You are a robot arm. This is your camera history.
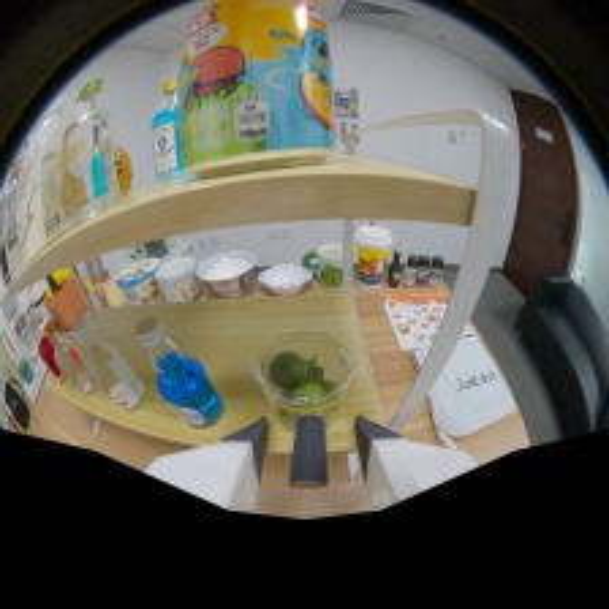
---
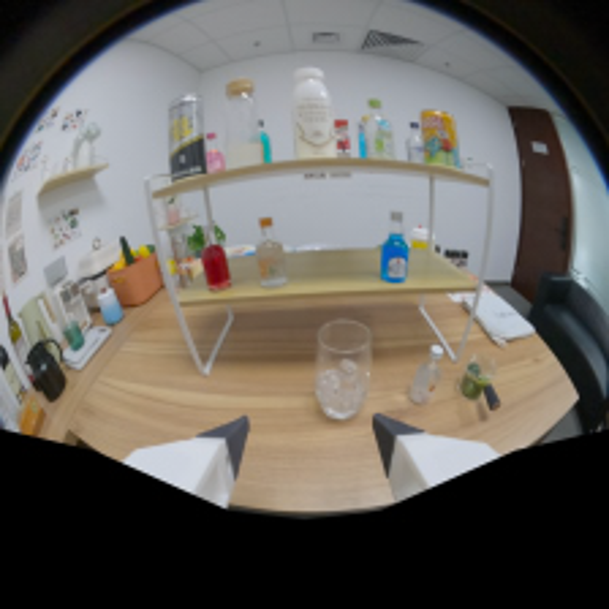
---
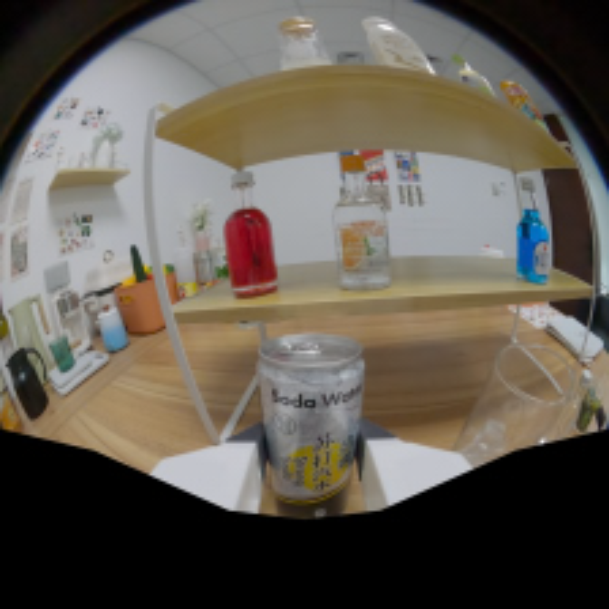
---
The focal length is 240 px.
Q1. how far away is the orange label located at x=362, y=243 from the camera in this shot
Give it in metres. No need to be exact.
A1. 0.15 m

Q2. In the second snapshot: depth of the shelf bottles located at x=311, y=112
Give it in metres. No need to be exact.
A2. 0.21 m

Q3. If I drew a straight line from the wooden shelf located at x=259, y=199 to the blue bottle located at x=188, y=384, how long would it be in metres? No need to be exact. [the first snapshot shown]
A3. 0.13 m

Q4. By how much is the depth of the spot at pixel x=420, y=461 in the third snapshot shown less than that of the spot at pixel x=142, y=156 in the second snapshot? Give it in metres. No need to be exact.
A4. 0.87 m

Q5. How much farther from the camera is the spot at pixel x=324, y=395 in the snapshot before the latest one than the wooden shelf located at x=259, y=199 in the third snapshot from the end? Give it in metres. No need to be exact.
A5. 0.24 m

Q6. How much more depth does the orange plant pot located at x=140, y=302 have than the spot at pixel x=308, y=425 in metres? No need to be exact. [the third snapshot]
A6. 0.44 m

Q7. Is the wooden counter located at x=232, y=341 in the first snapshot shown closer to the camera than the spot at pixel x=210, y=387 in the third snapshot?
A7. yes

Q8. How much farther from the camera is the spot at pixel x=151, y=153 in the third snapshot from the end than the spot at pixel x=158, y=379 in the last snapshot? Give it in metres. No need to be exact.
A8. 0.92 m

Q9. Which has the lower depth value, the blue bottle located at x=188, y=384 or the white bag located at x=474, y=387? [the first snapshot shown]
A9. the blue bottle

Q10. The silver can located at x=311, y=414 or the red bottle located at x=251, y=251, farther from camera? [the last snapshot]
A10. the red bottle

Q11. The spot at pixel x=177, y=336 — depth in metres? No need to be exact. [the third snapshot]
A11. 0.17 m

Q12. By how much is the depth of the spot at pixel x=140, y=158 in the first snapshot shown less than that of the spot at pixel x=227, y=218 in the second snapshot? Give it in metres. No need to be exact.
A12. 0.85 m

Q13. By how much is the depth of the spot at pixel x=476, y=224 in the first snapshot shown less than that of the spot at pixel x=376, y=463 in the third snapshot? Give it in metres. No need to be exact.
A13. 0.03 m

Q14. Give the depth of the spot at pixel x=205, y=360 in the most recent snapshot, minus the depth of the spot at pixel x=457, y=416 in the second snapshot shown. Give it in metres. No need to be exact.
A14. 0.14 m

